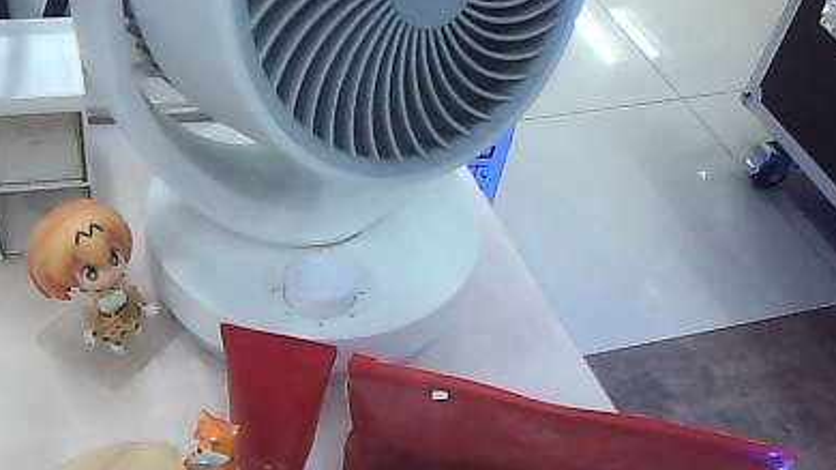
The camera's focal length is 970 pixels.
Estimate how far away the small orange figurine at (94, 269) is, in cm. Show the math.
True size ≈ 8.1 cm
Edges: (47, 214), (140, 323)
Size in pixels = √((140 − 47)² + (323 − 214)²) = 143 px
Distance = focal length × true size ÷ size in pixels = 970 × 8.1 ÷ 143 = 54.9 cm
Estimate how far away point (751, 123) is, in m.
2.11
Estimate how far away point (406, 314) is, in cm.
54.6
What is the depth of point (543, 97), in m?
2.11
